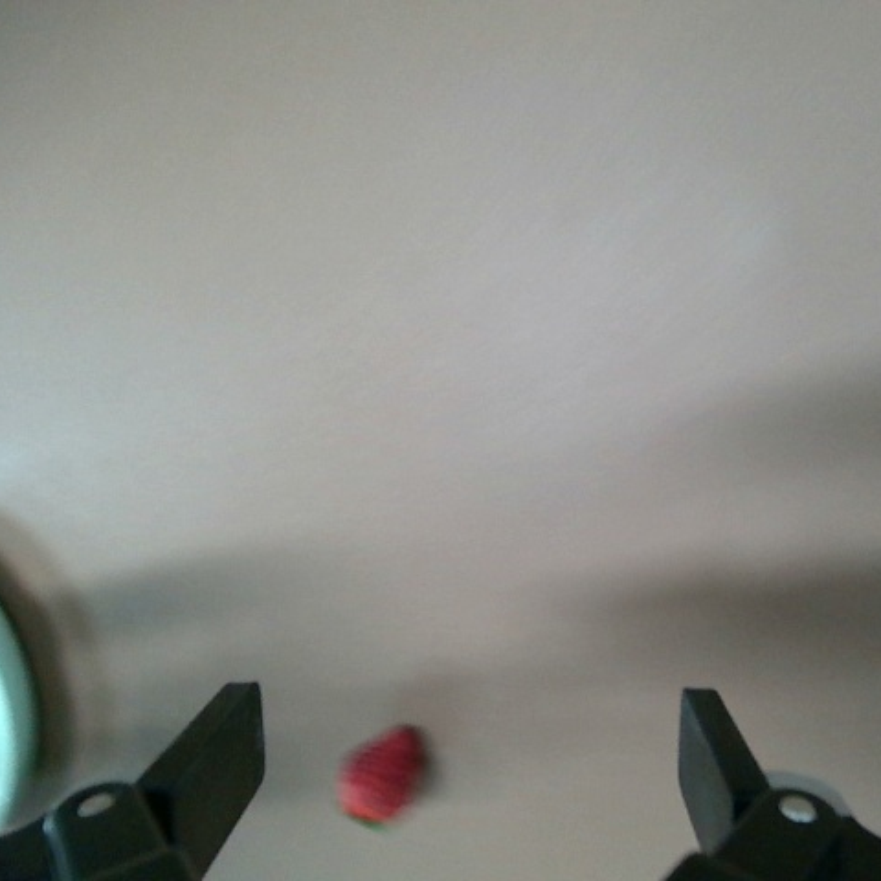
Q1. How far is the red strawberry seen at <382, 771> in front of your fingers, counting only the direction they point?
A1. about 105 mm

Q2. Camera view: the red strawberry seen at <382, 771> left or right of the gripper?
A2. left

